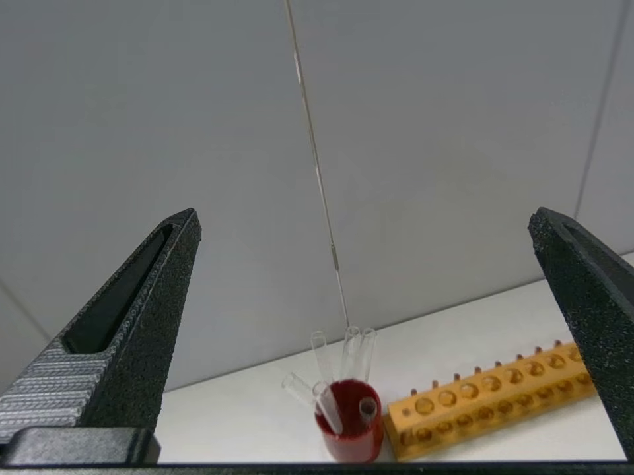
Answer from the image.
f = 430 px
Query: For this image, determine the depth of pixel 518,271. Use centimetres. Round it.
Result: 71 cm
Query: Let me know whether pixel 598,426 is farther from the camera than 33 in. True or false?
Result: false
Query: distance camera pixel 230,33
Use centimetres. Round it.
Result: 43 cm
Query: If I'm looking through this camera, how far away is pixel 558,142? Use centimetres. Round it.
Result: 57 cm
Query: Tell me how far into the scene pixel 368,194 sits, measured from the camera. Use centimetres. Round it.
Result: 57 cm
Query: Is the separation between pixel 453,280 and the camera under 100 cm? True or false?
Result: true
